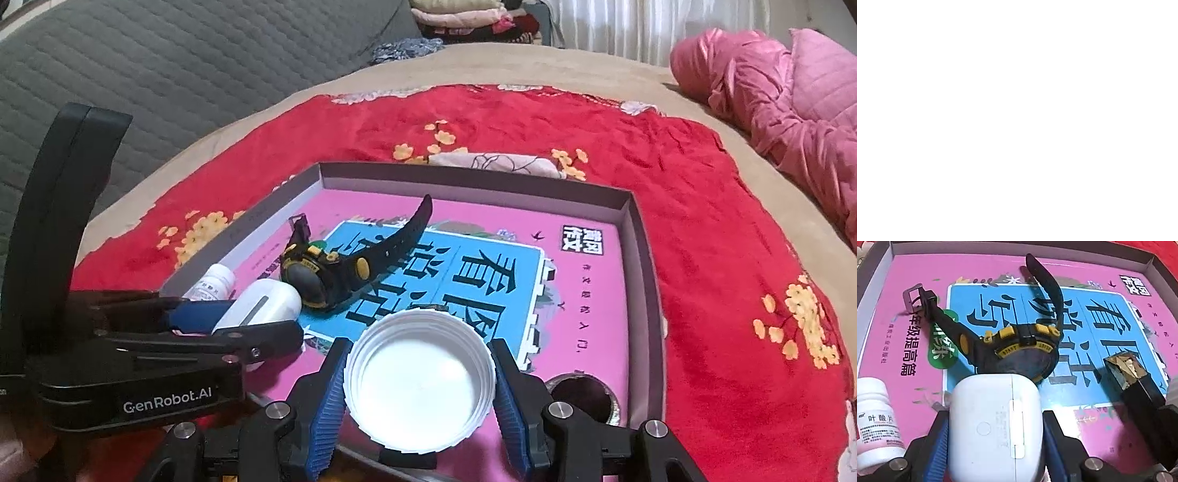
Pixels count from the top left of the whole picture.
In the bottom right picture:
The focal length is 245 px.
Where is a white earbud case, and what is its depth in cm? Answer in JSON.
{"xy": [996, 434], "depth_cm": 10.0}
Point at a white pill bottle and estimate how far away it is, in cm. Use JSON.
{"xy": [873, 425], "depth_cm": 9.9}
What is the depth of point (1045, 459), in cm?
10.2
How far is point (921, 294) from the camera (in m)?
0.17
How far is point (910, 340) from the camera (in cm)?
16.0
